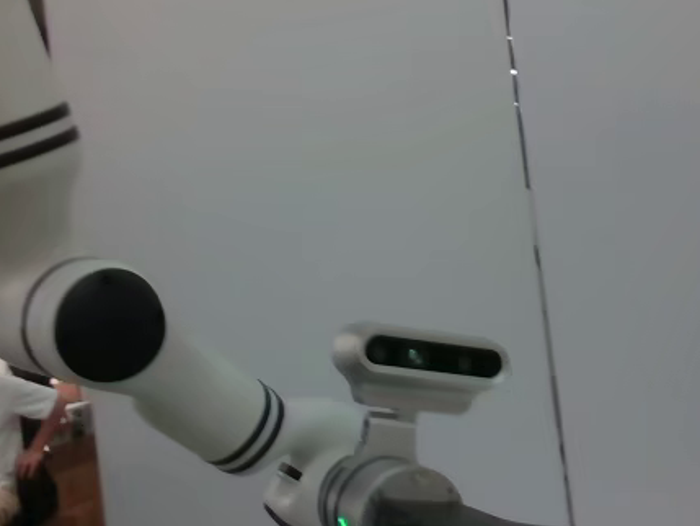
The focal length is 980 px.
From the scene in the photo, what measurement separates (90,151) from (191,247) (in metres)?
0.120

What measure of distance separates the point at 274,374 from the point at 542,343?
0.236 meters

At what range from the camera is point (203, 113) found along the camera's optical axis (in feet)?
2.864

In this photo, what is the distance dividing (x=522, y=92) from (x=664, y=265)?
19.6 centimetres

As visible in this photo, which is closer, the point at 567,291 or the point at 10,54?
the point at 10,54

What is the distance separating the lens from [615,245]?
33.56 inches

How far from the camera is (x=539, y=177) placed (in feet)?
2.809

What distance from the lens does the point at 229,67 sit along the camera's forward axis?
0.872 m

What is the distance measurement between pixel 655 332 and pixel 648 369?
3.3 cm

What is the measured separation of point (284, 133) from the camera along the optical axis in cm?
86.9

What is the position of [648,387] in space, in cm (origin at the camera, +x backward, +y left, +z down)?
(-85.2, -26.2, 11.0)

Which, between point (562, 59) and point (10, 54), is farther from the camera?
point (562, 59)

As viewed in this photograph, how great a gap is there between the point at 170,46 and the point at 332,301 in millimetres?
261

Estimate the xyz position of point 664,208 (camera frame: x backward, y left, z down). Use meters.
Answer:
(-0.849, -0.275, -0.048)

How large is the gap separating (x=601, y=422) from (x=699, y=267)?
16.1 cm

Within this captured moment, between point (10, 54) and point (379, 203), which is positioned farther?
point (379, 203)

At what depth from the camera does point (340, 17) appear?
0.868m

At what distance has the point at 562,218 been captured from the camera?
855 mm

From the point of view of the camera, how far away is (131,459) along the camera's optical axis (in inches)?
34.26

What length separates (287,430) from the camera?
1.990 ft

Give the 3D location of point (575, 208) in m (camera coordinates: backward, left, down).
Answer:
(-0.854, -0.197, -0.048)
